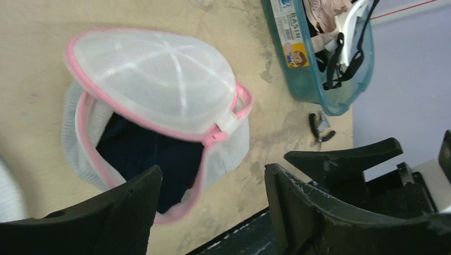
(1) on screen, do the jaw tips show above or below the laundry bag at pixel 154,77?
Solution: Below.
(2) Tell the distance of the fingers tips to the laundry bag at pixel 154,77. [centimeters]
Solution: Roughly 9.7 cm.
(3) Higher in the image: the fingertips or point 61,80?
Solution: Point 61,80.
